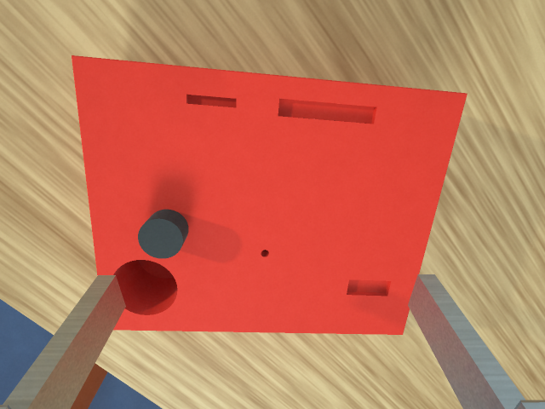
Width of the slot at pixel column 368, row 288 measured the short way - 1 centimetre
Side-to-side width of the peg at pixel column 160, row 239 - 2 centimetres
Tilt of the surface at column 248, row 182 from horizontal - 0 degrees
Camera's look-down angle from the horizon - 71 degrees
